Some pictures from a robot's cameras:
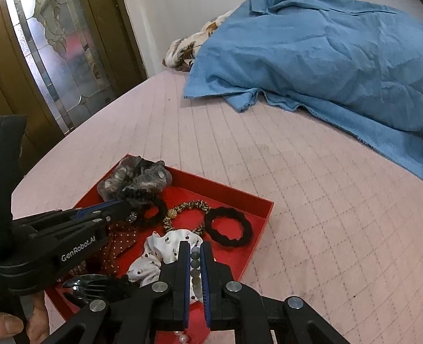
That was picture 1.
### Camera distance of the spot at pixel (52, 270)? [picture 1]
About 0.073 m

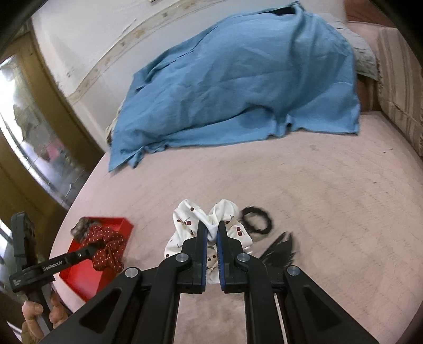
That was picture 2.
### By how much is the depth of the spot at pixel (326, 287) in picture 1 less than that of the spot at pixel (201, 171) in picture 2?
0.242 m

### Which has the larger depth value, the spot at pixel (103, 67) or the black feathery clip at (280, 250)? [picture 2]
The spot at pixel (103, 67)

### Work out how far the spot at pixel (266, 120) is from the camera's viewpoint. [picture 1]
About 0.406 m

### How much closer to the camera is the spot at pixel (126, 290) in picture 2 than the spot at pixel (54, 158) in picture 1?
0.372 m

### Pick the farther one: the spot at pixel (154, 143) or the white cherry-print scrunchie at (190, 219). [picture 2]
The spot at pixel (154, 143)

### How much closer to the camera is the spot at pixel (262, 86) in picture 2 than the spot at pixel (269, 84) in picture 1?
0.095 m

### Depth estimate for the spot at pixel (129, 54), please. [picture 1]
About 0.922 m

